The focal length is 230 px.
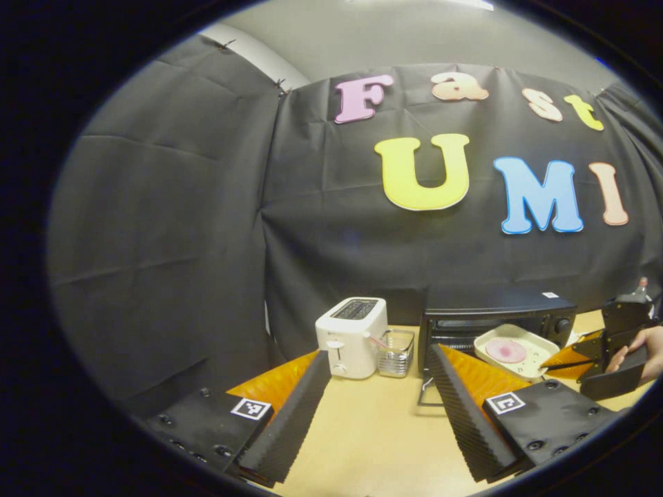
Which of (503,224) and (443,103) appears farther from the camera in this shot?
(443,103)

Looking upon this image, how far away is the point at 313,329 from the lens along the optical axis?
2.962 ft

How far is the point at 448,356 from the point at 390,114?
1010 mm

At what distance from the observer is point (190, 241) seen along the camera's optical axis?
63.2 centimetres

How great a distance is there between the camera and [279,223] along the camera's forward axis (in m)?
0.93

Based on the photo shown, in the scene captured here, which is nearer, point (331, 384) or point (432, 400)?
point (432, 400)

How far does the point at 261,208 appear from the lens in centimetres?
94.8

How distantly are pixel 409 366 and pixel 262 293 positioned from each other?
63.3 centimetres

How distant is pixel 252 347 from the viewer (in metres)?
0.75

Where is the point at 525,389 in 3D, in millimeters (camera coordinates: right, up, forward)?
(77, -70, 46)

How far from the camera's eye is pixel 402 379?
0.43 meters

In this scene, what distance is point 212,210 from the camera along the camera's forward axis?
71.2 centimetres

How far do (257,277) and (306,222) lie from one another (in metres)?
0.32

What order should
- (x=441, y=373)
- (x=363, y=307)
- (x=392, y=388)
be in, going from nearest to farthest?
(x=441, y=373), (x=392, y=388), (x=363, y=307)

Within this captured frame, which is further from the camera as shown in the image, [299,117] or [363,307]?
[299,117]

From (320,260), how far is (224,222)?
1.346ft

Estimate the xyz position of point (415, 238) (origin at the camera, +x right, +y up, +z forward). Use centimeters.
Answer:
(28.9, 4.1, 72.4)

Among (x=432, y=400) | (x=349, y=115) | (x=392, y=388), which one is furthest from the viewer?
(x=349, y=115)

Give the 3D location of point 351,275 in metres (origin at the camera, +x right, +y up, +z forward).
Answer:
(0.075, -0.117, 0.824)

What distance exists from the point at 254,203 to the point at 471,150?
35.17 inches

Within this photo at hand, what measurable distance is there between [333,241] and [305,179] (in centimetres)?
33.0

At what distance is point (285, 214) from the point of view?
91.3 centimetres

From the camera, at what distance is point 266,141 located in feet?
3.15
